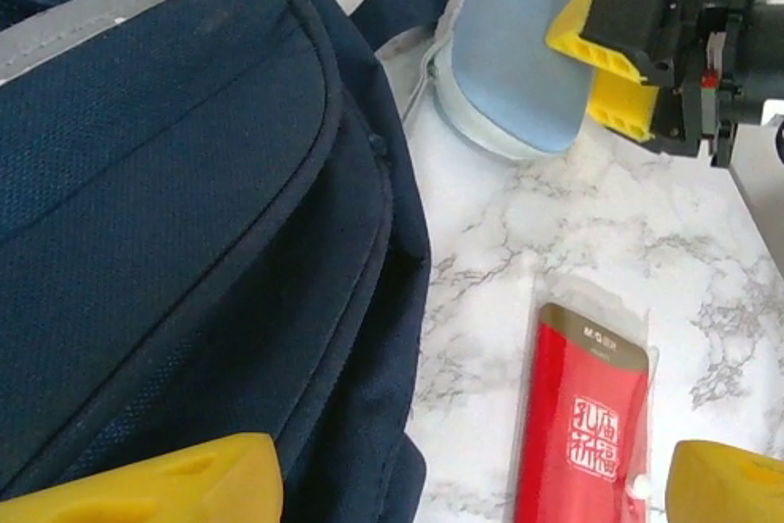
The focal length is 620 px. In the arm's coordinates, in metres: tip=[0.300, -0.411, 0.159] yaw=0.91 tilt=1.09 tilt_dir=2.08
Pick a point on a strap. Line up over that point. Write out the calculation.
Strap: at (395, 10)
Where the gripper would land: (209, 513)
Gap right in the image ≈ 0.039 m
Gap up in the image ≈ 0.230 m
Image right, in the arm's axes = (cos(yaw), sin(yaw)) = (cos(0.91), sin(0.91)) = (0.614, 0.790)
Image up, in the arm's axes = (-sin(yaw), cos(yaw)) = (-0.790, 0.614)
Move = gap right · image right + gap up · image up = 0.039 · (0.614, 0.790) + 0.230 · (-0.790, 0.614) = (-0.158, 0.172) m
Goal = tip + move = (0.300, -0.411) + (-0.158, 0.172) = (0.142, -0.239) m
Distance to move = √((-0.158)² + 0.172²) = 0.234 m
Lined up to begin with (within 0.02 m)? 0.234 ≥ 0.02, so no
